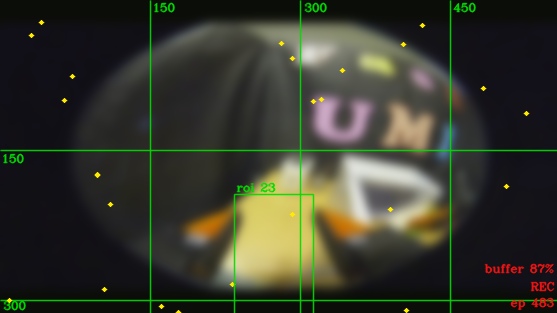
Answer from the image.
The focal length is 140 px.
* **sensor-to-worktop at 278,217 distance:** 0.49m.
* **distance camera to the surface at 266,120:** 0.81m.
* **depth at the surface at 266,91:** 0.76m.
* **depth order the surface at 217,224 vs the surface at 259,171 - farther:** The surface at 259,171.
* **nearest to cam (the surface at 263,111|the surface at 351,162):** The surface at 351,162.
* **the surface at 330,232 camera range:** 0.09m.
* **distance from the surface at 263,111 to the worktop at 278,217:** 0.67m.
